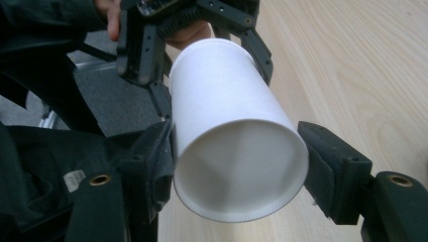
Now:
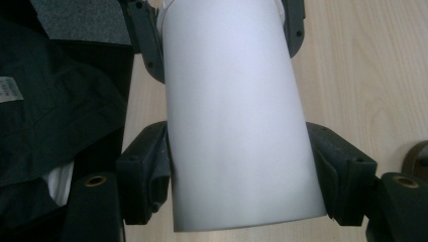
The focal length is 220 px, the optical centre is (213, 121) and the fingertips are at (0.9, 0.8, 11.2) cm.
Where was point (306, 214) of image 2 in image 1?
[255, 190]
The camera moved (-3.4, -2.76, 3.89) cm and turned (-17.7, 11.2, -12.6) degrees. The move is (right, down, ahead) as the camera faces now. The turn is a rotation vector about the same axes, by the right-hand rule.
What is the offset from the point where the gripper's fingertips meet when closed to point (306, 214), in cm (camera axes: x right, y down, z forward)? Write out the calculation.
In image 1: (255, 190)
Lens distortion: small
Corrected for the turn = (255, 190) rotated by (17.7, -11.2, 12.6) degrees = (203, 122)
Shift in x = 203 - 306 = -103 px
Pixels from centre = 203 - 213 = -10 px
Depth = (focal length · move right - pixels from centre · move ahead) / shift = (220 · (-3.4) - (-10) · 3.89) / (-103) = (-748 - (-38.9)) / (-103) = -709.1 / (-103) = 6.9 cm
Right of the camera = (x - centre x) · depth / focal length = (306 - 213) · 6.9 / 220 = 2.9 cm
Down from the camera = (y - centre y) · depth / focal length = (214 - 121) · 6.9 / 220 = 2.9 cm
Offset = (right, down, depth) - fingertips = (2.9, 2.9, 6.9) - (0.9, 0.8, 11.2) = (2.0, 2.1, -4.3) cm
Is that point where the fingertips would close? maybe
